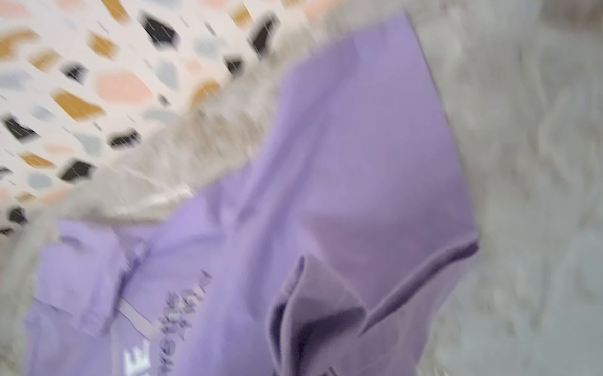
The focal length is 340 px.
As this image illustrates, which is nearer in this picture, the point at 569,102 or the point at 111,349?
the point at 569,102

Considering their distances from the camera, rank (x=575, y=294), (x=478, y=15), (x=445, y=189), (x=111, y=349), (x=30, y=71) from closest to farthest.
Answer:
(x=575, y=294)
(x=445, y=189)
(x=478, y=15)
(x=111, y=349)
(x=30, y=71)

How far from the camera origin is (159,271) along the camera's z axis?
1.162 ft

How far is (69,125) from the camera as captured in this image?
0.45 meters

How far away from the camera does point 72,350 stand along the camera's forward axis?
35.9cm

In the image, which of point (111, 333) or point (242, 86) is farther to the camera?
point (242, 86)

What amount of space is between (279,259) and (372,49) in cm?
20.7

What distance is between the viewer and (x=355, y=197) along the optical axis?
288mm

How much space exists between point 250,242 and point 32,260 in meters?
0.39

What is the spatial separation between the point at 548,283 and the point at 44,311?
0.49m

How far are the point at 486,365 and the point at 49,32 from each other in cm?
47.1

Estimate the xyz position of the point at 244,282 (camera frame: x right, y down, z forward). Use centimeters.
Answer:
(-5.0, 7.6, 29.9)

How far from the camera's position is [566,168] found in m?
0.23

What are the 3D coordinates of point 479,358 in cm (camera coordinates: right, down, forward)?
(10.9, 9.9, 21.5)

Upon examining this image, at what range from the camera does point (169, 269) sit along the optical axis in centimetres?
35.0

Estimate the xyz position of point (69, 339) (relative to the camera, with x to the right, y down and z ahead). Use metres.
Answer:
(-0.248, 0.151, 0.367)

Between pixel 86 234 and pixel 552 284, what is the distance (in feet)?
1.53

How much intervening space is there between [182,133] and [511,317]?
380 millimetres

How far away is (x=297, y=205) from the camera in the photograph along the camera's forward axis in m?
0.31

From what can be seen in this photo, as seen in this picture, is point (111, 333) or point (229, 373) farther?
point (111, 333)

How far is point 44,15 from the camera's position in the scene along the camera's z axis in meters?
0.34

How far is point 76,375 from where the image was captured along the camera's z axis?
0.35 m

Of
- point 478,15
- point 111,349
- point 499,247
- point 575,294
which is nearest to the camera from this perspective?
point 575,294
